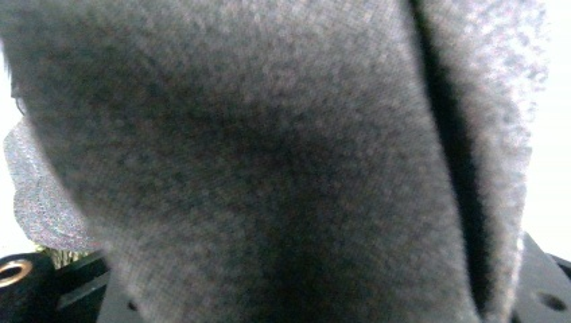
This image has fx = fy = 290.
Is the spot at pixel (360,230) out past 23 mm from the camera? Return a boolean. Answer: True
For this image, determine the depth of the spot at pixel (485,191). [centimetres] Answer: 4.9
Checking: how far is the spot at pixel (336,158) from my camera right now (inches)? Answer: 1.9
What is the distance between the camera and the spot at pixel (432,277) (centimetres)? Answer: 4.9
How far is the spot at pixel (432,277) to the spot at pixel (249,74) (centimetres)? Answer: 4.6
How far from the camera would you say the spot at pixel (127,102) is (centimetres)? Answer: 4.8
